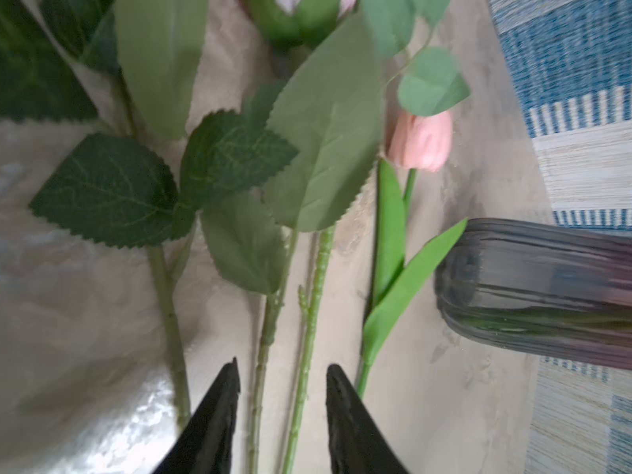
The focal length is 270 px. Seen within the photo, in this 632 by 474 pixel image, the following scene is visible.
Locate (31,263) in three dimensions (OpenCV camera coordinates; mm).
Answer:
(-80, 7, 65)

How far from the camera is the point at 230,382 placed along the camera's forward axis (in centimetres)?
8.3

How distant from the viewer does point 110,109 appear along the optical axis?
7.5 centimetres

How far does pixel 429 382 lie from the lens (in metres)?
0.250

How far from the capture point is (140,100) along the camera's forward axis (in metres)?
0.068

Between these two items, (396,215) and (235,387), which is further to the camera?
(396,215)

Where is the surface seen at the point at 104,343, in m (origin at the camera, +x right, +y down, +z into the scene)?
(-0.068, 0.032, 0.079)

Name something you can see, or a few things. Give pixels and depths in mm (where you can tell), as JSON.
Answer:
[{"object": "short pink tulip", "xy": [422, 141], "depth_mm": 159}, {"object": "dark red glass vase", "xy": [559, 291]}]

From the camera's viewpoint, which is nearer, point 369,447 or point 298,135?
point 369,447

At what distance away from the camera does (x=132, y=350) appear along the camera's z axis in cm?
8.5

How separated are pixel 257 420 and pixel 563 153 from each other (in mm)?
611

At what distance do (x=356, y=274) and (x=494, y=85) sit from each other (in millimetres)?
293

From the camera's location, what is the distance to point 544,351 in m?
0.211

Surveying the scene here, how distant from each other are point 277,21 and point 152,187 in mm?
82

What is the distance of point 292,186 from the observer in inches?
3.62

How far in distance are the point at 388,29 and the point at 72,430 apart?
0.589 ft

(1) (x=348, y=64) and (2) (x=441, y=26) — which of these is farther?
(2) (x=441, y=26)

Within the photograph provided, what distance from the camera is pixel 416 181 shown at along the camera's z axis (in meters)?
0.212
